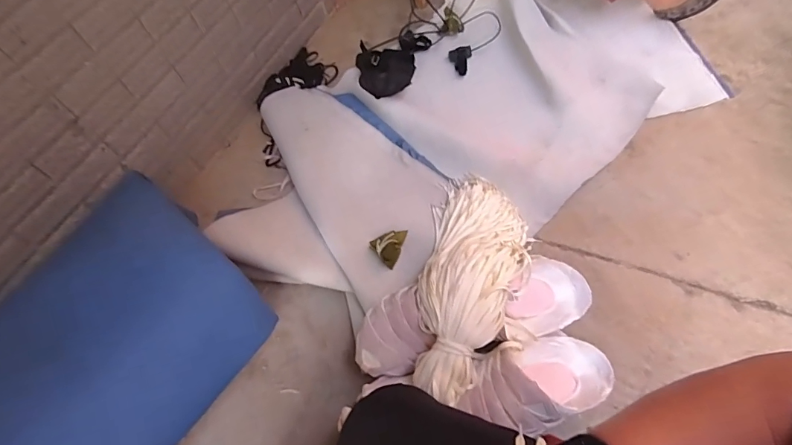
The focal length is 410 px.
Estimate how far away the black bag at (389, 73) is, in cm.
115.6
